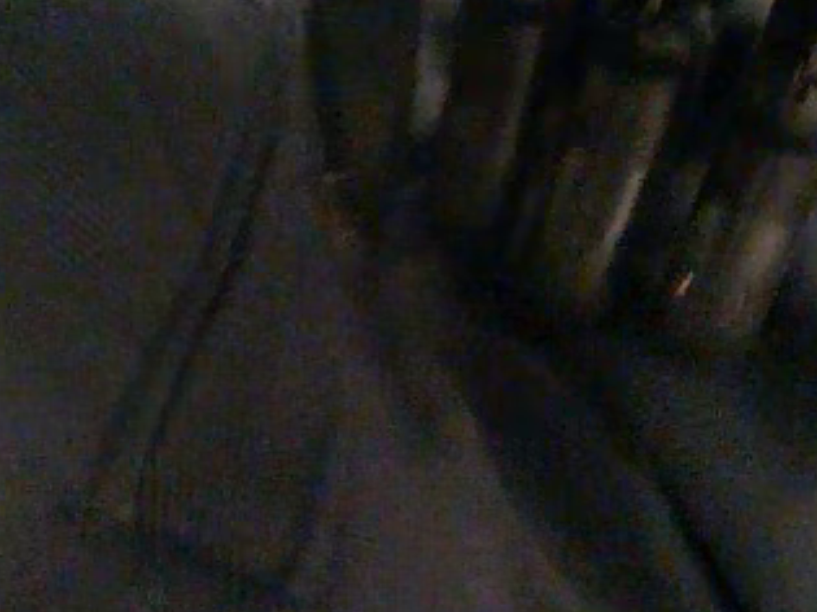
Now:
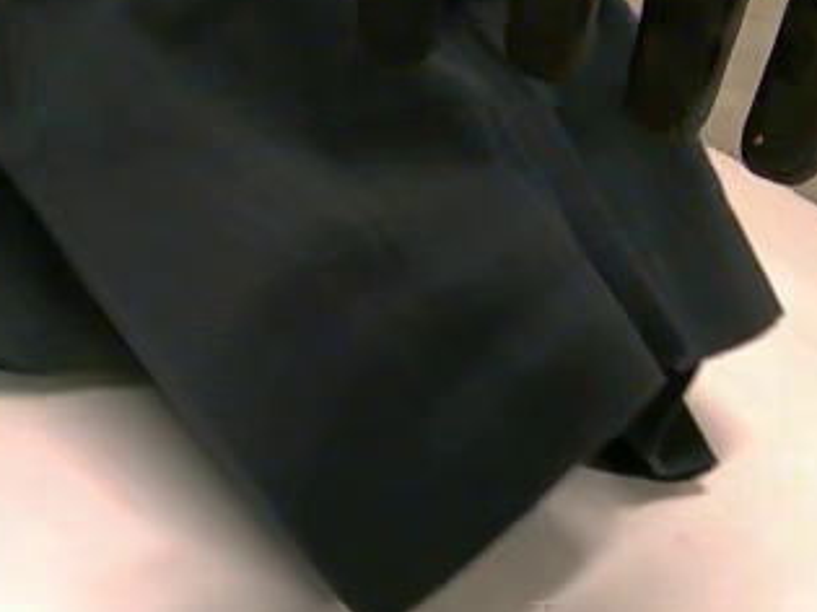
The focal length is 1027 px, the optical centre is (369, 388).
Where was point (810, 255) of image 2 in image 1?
out of view
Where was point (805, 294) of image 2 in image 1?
out of view
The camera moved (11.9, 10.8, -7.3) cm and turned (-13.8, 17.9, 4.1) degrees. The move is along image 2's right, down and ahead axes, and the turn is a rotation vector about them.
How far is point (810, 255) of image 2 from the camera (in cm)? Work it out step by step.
Same point in image 1: out of view, so can't triangulate
Depth: about 60.9 cm
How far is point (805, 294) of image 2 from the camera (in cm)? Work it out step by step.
Same point in image 1: out of view, so can't triangulate
Depth: about 56.8 cm
